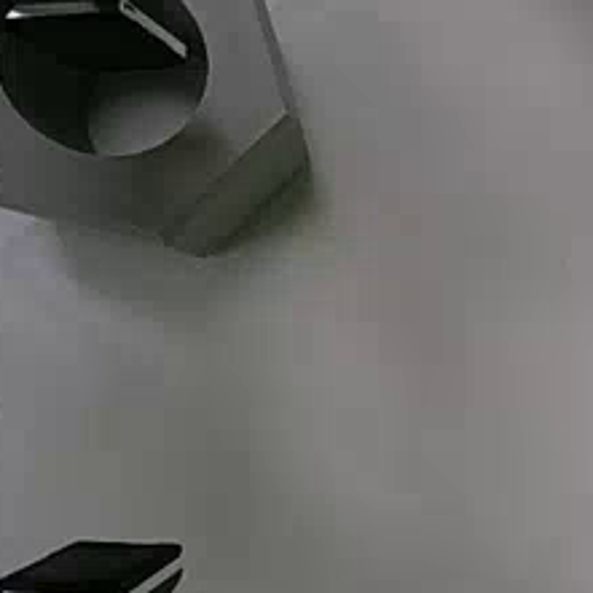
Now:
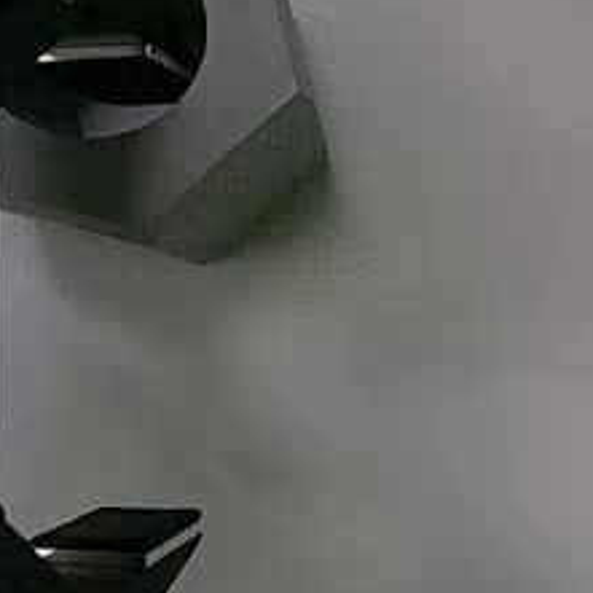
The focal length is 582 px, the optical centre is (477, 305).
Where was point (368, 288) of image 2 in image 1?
[352, 275]
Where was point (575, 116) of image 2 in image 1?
[533, 117]
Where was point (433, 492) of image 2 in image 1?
[414, 452]
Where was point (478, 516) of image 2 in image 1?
[455, 471]
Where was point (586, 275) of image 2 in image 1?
[544, 258]
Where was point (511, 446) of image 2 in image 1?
[481, 410]
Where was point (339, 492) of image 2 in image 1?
[332, 454]
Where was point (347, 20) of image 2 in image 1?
[324, 31]
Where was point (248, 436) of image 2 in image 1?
[250, 408]
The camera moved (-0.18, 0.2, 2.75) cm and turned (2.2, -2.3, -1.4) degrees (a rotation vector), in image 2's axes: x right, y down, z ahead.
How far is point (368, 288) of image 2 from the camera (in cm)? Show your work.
In image 1: (352, 275)
Lens distortion: small
With the camera's turn undone = (352, 275) rotated by (-2.2, 2.3, 1.4) degrees = (377, 295)
Shift in x = 377 − 368 = 9 px, too small to triangulate
Depth ≈ 19.8 cm
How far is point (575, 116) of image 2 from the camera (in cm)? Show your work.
In image 1: (533, 117)
Lens distortion: small
With the camera's turn undone = (533, 117) rotated by (-2.2, 2.3, 1.4) degrees = (560, 142)
Shift in y = 142 − 116 = 26 px
Pixels from centre = 142 − 305 = -163 px
Depth = (focal length × move down − pixels from centre × move ahead) ÷ shift = (582 × 0.2 − (-163) × 2.75) ÷ 26 = (116.4 − (-448.25)) ÷ 26 = 564.65 ÷ 26 = 21.7 cm
